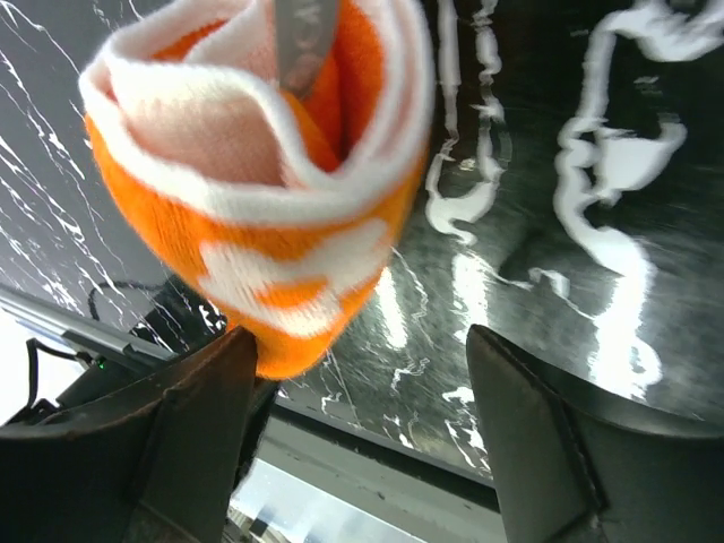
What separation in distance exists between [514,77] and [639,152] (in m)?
0.03

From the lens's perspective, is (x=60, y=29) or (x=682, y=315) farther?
(x=60, y=29)

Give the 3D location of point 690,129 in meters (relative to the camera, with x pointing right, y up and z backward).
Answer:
(0.069, 0.031, -0.094)

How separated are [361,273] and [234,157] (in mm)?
39

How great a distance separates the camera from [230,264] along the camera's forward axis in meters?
0.09

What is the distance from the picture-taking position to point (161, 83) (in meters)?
0.08

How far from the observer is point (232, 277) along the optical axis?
9.5 cm

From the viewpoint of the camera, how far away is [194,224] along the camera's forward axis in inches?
3.42

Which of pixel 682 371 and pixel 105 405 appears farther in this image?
pixel 682 371

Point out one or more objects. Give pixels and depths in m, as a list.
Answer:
- orange towel [259,216]: 0.083 m

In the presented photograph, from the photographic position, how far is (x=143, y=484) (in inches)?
2.88

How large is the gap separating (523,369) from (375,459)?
0.24m

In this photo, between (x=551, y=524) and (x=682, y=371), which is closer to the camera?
(x=551, y=524)

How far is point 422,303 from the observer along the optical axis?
175 mm

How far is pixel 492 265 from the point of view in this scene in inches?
5.71

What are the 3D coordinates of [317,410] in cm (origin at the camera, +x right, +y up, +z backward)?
(-3.4, -9.3, -30.8)

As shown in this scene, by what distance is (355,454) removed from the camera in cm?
32.6

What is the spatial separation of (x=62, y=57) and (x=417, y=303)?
7.04 inches
